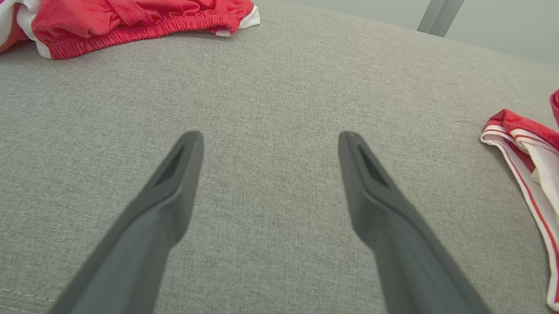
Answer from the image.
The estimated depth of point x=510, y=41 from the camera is 824 mm.
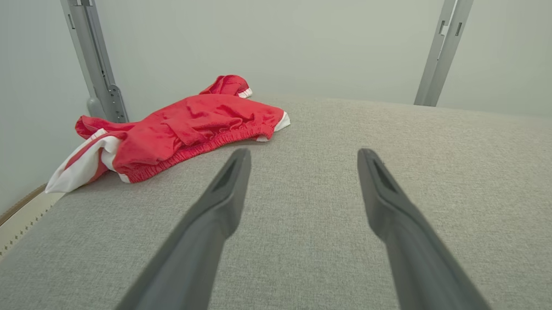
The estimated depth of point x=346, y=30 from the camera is 716 mm.
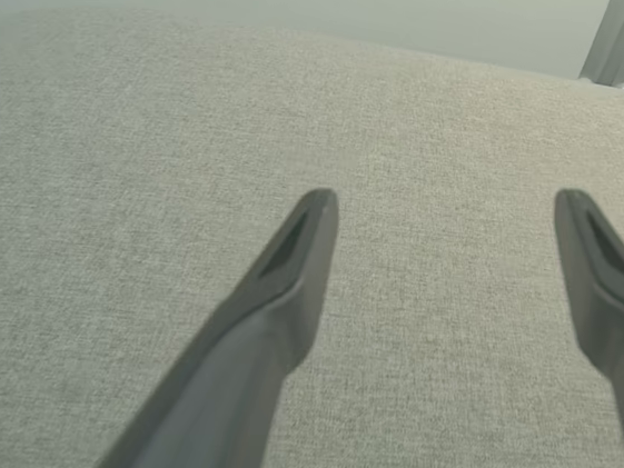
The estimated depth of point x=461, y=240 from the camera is 267 mm.
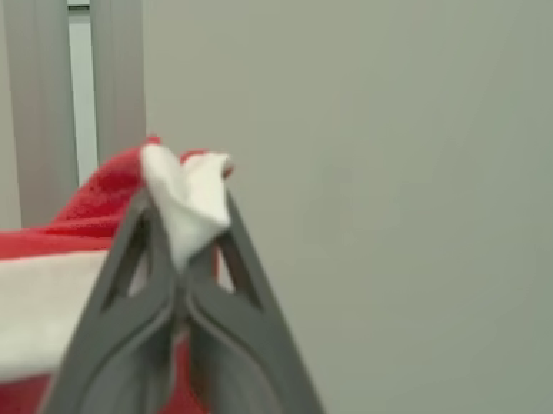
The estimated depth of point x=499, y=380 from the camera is 502 mm.
